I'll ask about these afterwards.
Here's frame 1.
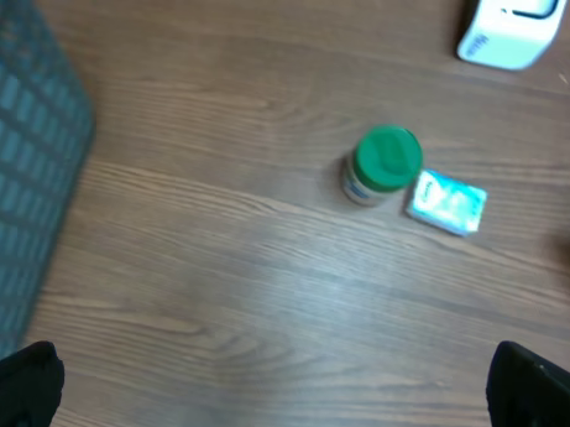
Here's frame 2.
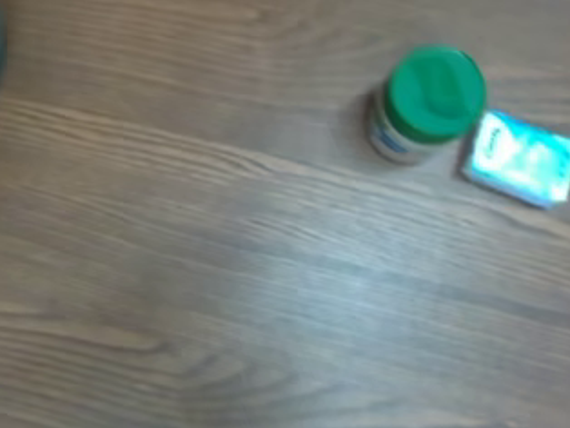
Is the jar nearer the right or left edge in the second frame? right
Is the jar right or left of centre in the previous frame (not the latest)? right
